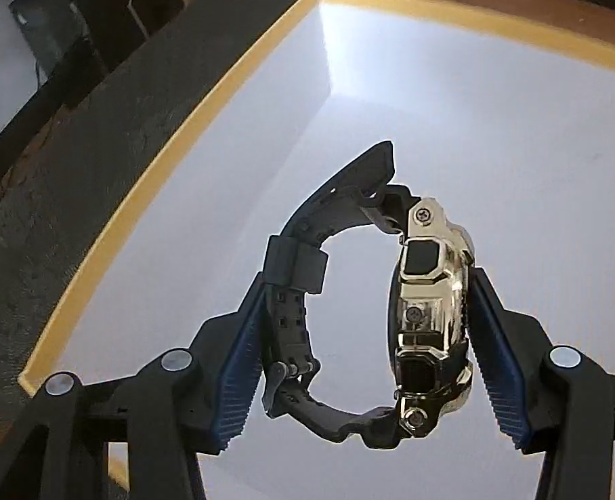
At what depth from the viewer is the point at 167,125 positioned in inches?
14.28

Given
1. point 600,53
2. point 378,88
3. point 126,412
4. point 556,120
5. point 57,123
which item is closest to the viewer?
point 126,412

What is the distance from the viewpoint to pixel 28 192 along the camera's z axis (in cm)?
35.4

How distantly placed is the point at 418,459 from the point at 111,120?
400mm

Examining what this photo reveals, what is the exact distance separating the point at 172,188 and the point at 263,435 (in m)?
0.148

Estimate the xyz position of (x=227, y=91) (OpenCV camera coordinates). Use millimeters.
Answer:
(-47, -88, 222)

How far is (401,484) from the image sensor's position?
0.203 meters

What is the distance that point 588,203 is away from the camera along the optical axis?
252 mm

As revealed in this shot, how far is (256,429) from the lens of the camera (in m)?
0.230

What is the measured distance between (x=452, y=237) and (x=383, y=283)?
16.7 cm

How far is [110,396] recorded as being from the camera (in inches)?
3.21

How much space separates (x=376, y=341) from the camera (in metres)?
0.244

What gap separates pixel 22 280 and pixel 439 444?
346 mm

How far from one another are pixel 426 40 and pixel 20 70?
1261 mm

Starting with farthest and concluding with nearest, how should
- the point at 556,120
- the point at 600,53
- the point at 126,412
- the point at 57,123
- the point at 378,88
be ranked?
the point at 57,123, the point at 378,88, the point at 556,120, the point at 600,53, the point at 126,412

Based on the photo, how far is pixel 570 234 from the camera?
247 mm

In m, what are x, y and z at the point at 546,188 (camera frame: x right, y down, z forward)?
(0.174, -0.041, 0.266)

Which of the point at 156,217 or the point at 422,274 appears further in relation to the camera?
the point at 156,217

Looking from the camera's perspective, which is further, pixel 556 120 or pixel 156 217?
pixel 556 120

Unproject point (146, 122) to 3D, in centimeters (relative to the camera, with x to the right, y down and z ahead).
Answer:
(-15.9, -11.6, 36.9)

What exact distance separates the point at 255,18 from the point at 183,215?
32.6 cm

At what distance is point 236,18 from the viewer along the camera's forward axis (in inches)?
17.35
